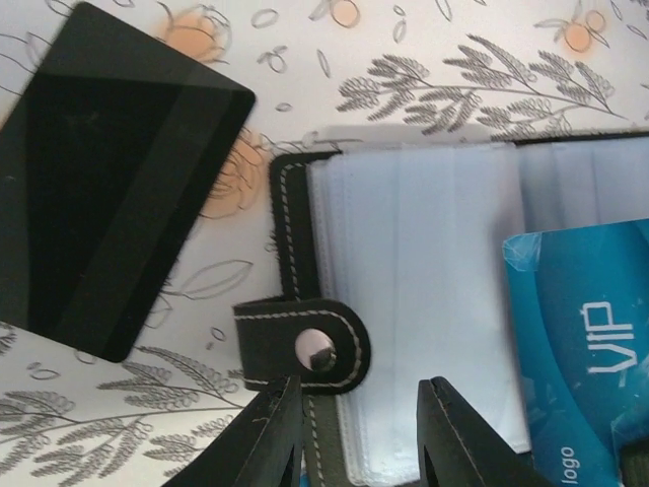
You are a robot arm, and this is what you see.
the surface at (553,79)/the surface at (610,361) farther from lens ... the surface at (553,79)
the surface at (311,45) range from camera ... 5 inches
3D distance between the surface at (533,386) and the surface at (553,79) ... 4 inches
